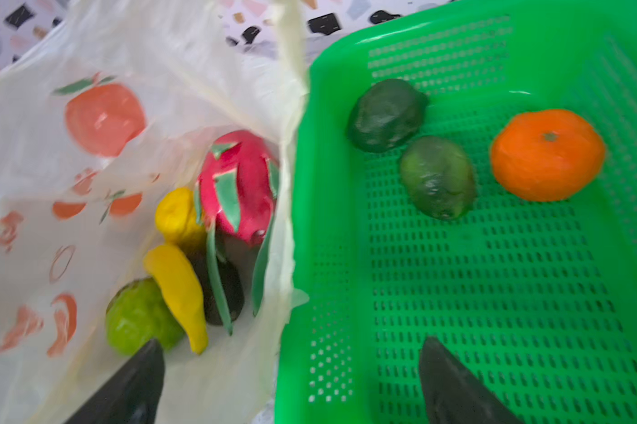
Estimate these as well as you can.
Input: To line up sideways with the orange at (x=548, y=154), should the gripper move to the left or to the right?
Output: right
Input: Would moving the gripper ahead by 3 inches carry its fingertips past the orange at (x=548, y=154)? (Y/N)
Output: N
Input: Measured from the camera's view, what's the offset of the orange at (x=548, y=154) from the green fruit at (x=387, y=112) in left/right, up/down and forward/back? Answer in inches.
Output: right by 4.0 inches; down by 1.8 inches; back by 2.8 inches
